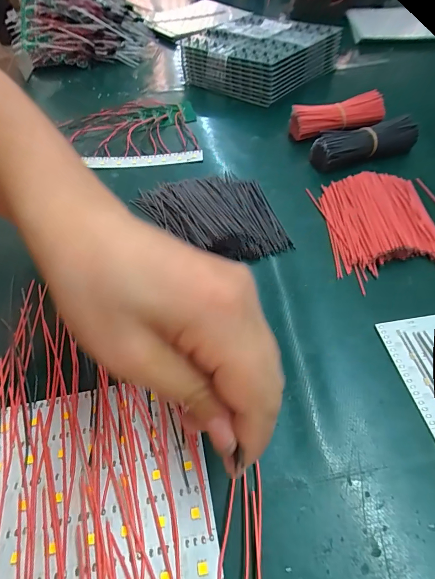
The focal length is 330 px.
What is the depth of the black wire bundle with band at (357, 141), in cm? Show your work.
Edge pixels: (309, 157), (418, 130)
Actual size ≈ 13.0 cm
Apparent size = √((418 − 309)² + (157 − 130)²) = 112 px
Distance from the camera = focal length × actual size ÷ apparent size = 330 × 13.0 ÷ 112 = 38.3 cm
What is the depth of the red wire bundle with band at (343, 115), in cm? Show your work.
Edge pixels: (288, 124), (384, 106)
Actual size ≈ 12.4 cm
Apparent size = √((384 − 288)² + (124 − 106)²) = 98 px
Distance from the camera = focal length × actual size ÷ apparent size = 330 × 12.4 ÷ 98 = 41.8 cm
